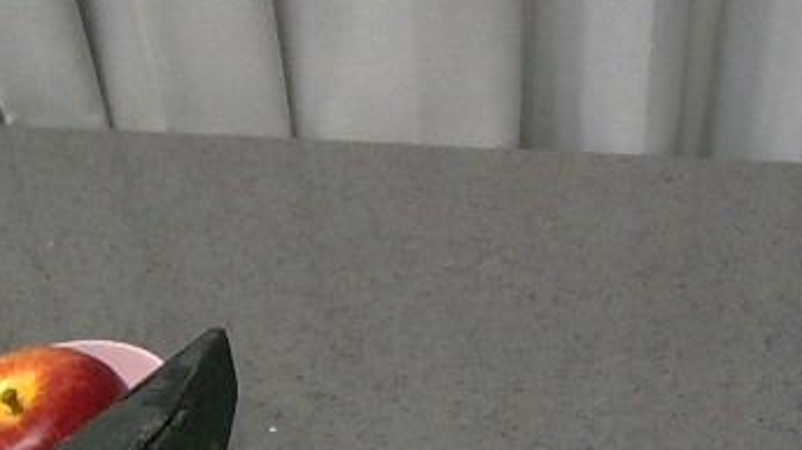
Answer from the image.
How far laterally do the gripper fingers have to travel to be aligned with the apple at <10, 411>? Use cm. Roughly 21.2 centimeters to the left.
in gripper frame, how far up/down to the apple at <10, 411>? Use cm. Move the gripper 20.6 centimeters down.
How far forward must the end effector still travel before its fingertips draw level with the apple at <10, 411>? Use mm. 187 millimeters ahead.
